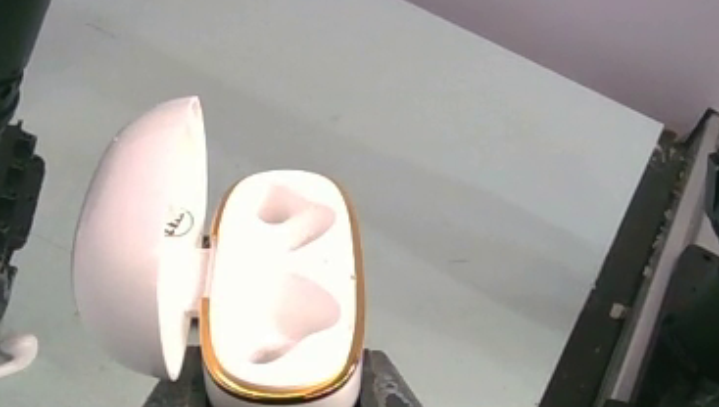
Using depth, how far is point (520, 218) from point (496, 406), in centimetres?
16.6 centimetres
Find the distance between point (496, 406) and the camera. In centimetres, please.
44.7 centimetres
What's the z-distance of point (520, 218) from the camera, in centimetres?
57.7 centimetres
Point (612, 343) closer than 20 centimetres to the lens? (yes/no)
no
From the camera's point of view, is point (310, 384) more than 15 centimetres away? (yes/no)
no
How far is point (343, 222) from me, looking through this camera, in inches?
5.1 inches
